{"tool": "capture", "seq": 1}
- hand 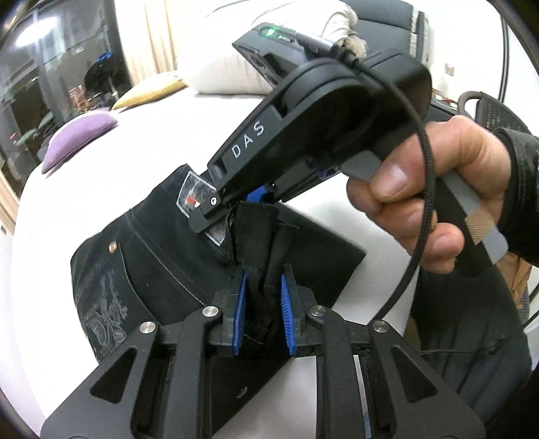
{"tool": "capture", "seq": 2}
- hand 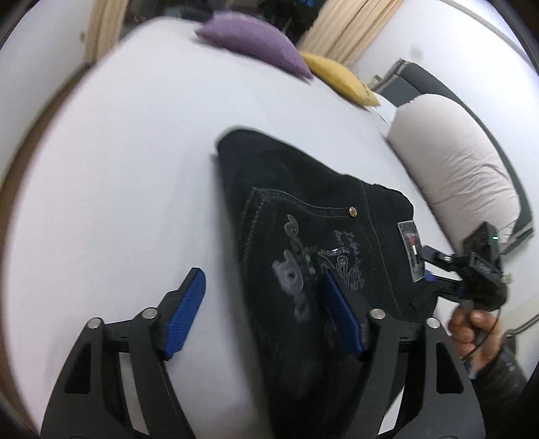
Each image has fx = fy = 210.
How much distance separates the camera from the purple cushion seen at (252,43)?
0.509 m
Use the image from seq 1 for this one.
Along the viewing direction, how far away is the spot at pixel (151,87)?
0.805 m
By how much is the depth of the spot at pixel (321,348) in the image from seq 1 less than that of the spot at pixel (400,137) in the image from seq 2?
0.583 m
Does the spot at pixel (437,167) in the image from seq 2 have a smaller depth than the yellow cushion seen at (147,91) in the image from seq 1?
Yes
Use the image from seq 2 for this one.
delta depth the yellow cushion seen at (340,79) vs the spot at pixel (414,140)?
0.201 m
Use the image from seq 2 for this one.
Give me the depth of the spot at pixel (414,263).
0.208 m
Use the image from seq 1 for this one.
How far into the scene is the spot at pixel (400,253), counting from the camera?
0.214 m
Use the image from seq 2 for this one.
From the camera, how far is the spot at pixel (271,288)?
0.117 m
